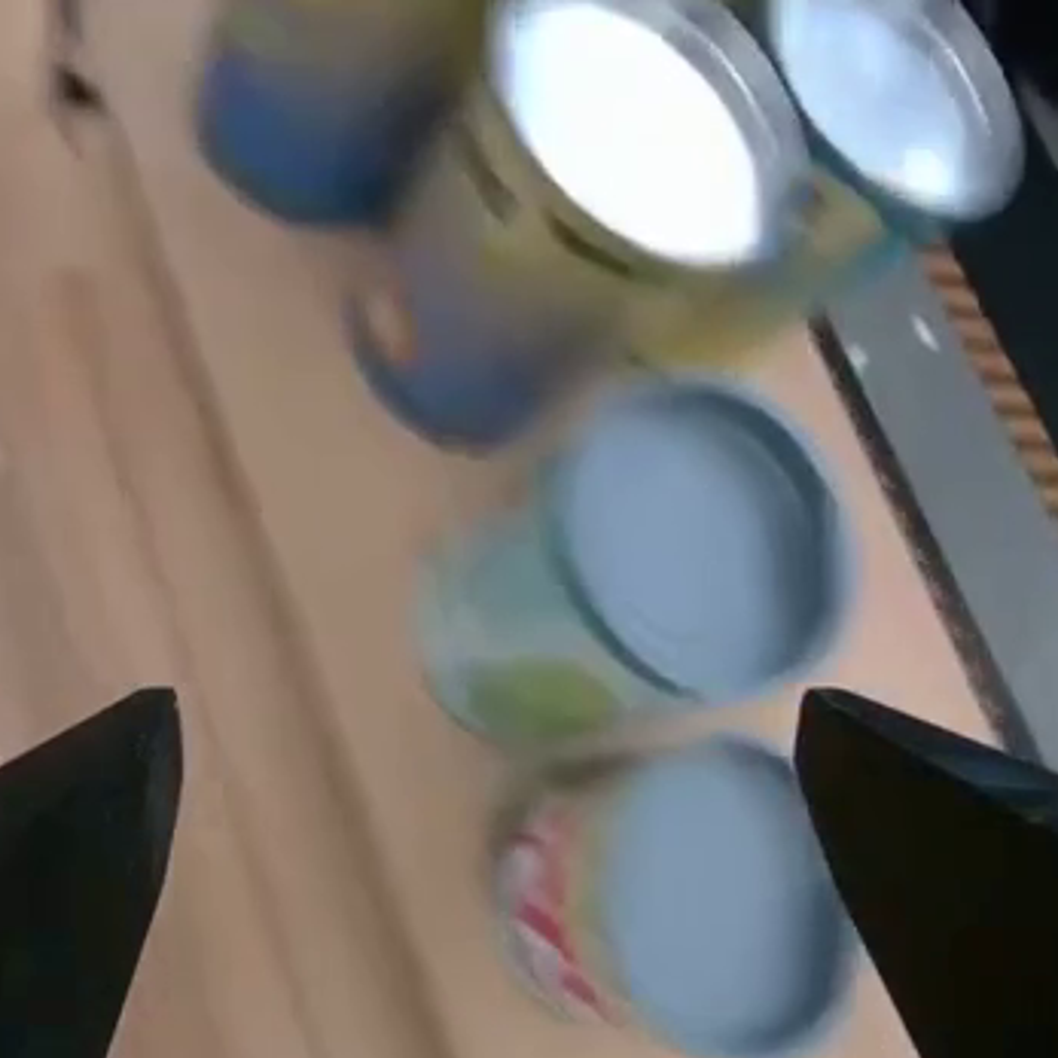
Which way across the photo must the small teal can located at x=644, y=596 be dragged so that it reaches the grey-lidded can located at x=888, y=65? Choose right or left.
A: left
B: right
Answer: B
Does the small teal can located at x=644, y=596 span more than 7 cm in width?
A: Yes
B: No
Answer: B
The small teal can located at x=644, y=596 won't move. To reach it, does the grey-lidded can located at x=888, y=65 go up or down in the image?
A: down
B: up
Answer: A
